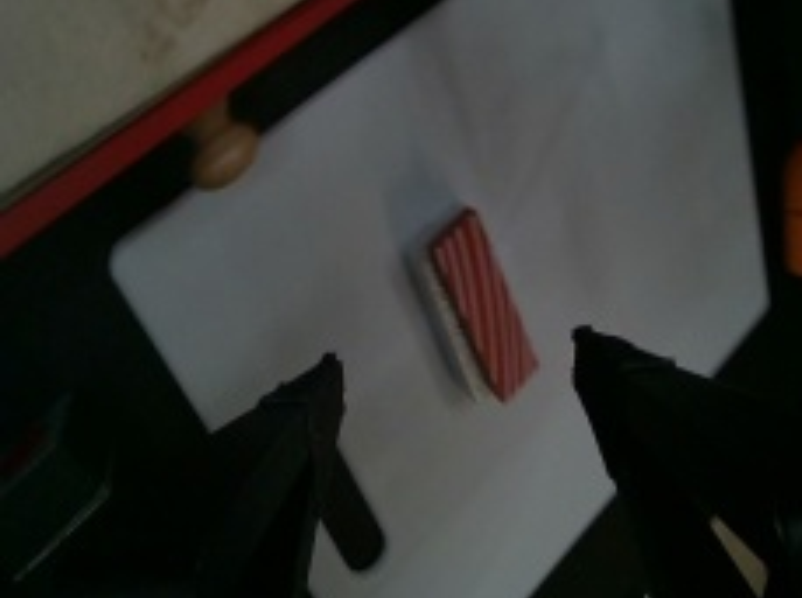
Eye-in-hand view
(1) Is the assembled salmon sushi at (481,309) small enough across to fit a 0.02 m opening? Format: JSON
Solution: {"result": false}
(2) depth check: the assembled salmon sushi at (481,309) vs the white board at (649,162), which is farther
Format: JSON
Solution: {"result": "white board"}
